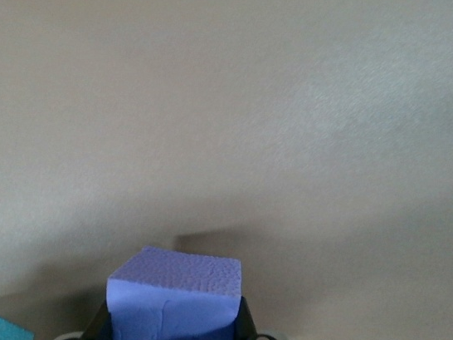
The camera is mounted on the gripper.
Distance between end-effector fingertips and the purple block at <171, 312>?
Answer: Distance from the fingertips to the purple block at <171, 312>: 4.0 cm.
